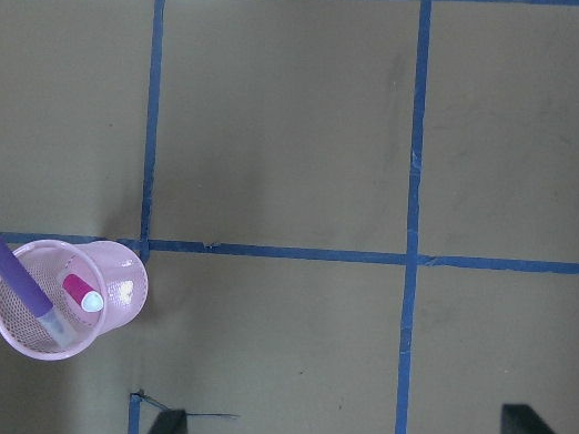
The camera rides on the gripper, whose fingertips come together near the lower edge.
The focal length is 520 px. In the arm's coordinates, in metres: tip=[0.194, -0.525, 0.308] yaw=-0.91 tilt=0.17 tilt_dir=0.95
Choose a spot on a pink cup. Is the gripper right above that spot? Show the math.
Pink cup: pixel (104, 263)
Spot straight below the gripper: (335, 314)
Gap right in the picture ≈ -0.182 m
Gap up in the picture ≈ 0.051 m
Picture right, in the arm's axes = (cos(yaw), sin(yaw)) = (cos(-0.91), sin(-0.91)) = (0.614, -0.790)
Picture up, in the arm's axes = (-sin(yaw), cos(yaw)) = (0.790, 0.614)
Move = gap right * picture right + gap up * picture up = -0.182 * (0.614, -0.790) + 0.051 * (0.790, 0.614) = (-0.071, 0.175) m
Target = tip + move = (0.194, -0.525) + (-0.071, 0.175) = (0.123, -0.350) m
Distance to move = sqrt((-0.071)^2 + 0.175^2) = 0.189 m
Lined up (within 0.02 m)? 0.189 >= 0.02, so no
